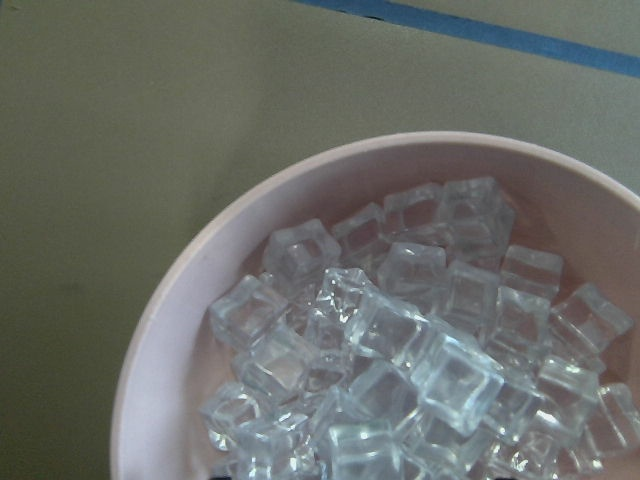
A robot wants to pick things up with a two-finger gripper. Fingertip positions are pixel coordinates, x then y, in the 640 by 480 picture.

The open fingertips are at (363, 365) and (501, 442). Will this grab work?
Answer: Yes

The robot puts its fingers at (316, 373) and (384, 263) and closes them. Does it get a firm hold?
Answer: No

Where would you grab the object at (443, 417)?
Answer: [[411, 436], [469, 309]]

